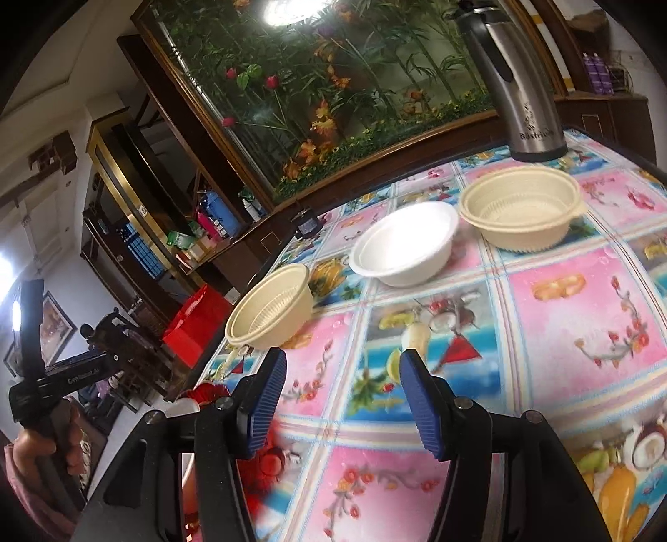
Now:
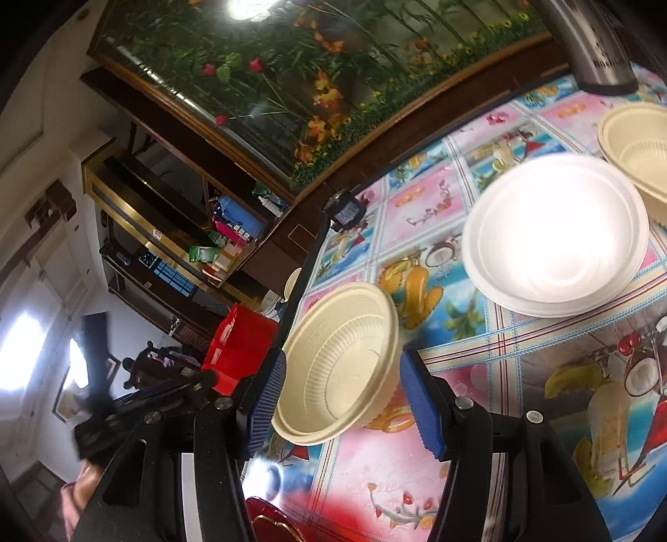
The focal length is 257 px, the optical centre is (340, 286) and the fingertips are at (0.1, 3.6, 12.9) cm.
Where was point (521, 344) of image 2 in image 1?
[375, 302]
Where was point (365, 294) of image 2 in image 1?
[298, 271]
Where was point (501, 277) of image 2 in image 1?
[368, 264]
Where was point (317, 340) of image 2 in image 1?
[261, 302]
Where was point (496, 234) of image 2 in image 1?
[377, 244]
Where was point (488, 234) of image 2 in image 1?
[372, 242]
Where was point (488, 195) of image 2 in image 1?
[379, 223]
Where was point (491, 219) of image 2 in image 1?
[376, 236]
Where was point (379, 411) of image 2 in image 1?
[289, 336]
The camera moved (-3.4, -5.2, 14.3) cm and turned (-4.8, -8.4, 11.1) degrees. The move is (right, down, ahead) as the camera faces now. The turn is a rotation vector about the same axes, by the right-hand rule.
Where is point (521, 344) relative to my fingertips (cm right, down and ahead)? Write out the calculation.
In image 1: (375, 302)
Lens distortion: too large to triangulate
Estimated depth ≈ 12.7 cm
Right of the camera ≈ 11.2 cm
Down from the camera ≈ 3.6 cm
Offset = (right, down, depth) − fingertips = (11.2, 3.6, 12.7) − (0.1, 3.6, 12.9) = (11.1, 0.0, -0.2) cm
Would the fingertips close on that exact spot? no
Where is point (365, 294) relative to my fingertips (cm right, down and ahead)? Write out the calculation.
In image 1: (298, 271)
Lens distortion: small
Corrected for the turn = (298, 271) rotated by (4.8, 8.4, -11.1) degrees = (332, 254)
Parallax in y = 254 − 294 = -40 px
Pixels from centre = 254 − 286 = -32 px
Depth = (focal length × move down − pixels from centre × move ahead) / parallax = (257 × (-5.2) − (-32) × 14.3) / (-40) = (-1336.4 − (-457.6)) / (-40) = -878.8 / (-40) = 22.0 cm
Right of the camera = (x − centre x) × depth / focal length = (365 − 340) × 22.0 / 257 = 2.1 cm
Down from the camera = (y − centre y) × depth / focal length = (294 − 286) × 22.0 / 257 = 0.7 cm
Offset = (right, down, depth) − fingertips = (2.1, 0.7, 22.0) − (0.1, 3.6, 12.9) = (2.0, -2.9, 9.1) cm
Would the fingertips close on that exact spot? no
